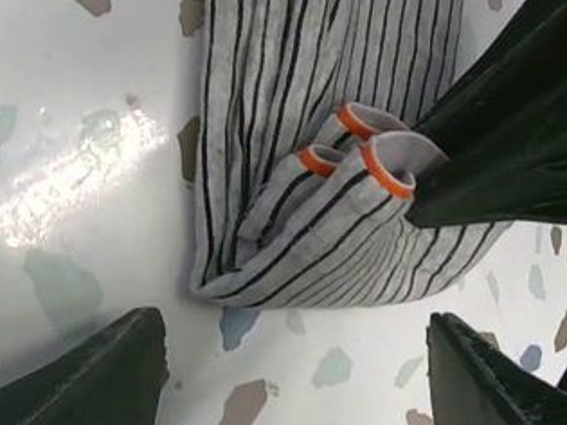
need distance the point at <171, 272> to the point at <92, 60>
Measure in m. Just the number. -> 0.050
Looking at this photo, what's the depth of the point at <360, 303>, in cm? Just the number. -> 19.8
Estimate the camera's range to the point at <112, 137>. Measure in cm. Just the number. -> 15.3
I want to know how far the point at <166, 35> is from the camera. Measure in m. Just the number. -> 0.159
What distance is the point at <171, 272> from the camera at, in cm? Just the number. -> 16.4
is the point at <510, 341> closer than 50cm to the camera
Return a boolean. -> True
